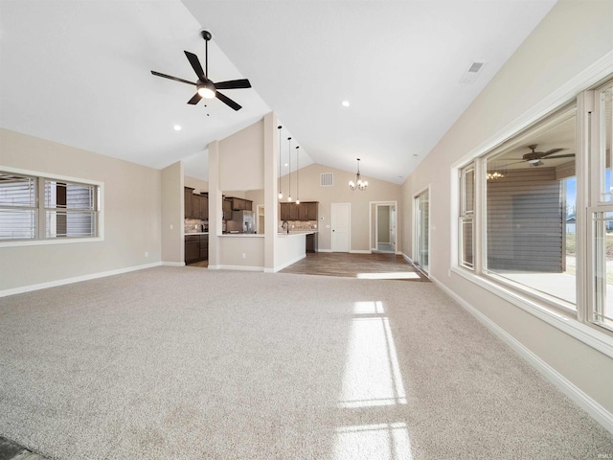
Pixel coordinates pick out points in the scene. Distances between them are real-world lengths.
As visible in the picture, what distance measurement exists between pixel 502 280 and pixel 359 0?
123 inches

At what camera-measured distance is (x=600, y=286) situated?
5.25 feet

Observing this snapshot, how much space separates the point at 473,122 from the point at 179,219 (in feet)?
23.2

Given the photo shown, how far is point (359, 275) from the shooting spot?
5656mm

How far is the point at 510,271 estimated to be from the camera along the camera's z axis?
2.84 meters

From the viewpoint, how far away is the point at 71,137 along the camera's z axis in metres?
4.72

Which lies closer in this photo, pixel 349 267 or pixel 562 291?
pixel 562 291

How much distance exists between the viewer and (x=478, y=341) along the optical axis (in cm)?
242

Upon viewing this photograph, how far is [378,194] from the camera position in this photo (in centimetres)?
988

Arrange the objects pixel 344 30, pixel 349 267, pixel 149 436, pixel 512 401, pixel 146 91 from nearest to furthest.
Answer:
pixel 149 436 < pixel 512 401 < pixel 344 30 < pixel 146 91 < pixel 349 267

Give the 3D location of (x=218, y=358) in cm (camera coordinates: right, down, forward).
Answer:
(-76, 112, 212)

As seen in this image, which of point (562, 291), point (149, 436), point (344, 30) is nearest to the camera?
point (149, 436)

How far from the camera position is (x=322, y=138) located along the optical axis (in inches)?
252

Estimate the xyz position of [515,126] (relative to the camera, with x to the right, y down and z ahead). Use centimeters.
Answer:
(191, -94, 223)

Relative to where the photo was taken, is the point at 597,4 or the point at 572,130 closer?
the point at 597,4

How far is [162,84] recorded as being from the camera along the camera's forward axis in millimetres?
4066

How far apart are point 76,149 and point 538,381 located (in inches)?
306

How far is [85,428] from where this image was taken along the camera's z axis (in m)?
1.37

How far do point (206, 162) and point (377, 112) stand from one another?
5685mm

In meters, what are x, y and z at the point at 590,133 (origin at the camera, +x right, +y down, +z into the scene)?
(1.88, -0.64, 1.62)

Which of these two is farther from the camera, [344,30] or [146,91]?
[146,91]

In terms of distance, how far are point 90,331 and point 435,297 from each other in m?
4.59

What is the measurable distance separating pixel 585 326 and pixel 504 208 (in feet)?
6.06
